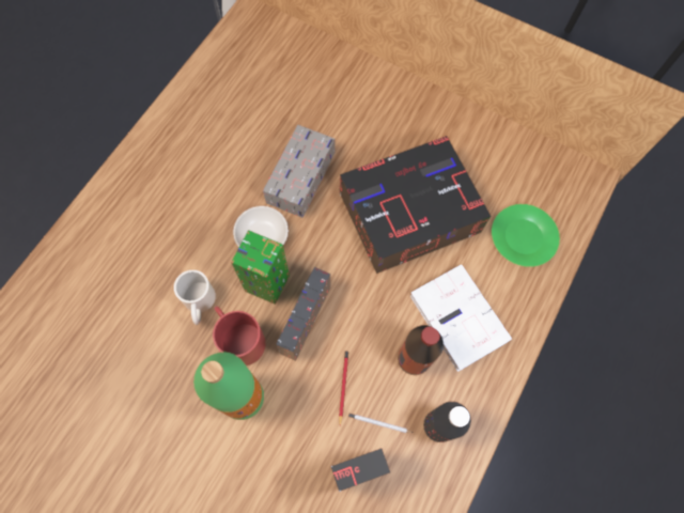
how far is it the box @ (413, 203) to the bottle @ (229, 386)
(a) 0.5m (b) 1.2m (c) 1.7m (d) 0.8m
(a) 0.5m
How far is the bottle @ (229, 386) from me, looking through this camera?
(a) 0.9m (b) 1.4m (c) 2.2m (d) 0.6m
(a) 0.9m
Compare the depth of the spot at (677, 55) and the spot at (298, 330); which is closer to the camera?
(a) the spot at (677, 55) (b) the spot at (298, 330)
(b) the spot at (298, 330)
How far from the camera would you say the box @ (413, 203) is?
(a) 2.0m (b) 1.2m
(b) 1.2m
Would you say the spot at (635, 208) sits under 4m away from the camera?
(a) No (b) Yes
(b) Yes
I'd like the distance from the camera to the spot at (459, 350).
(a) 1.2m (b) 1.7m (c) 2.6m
(a) 1.2m
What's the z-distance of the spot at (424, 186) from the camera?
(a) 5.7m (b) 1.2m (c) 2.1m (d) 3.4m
(b) 1.2m
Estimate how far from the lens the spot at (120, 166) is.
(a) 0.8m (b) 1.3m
(b) 1.3m
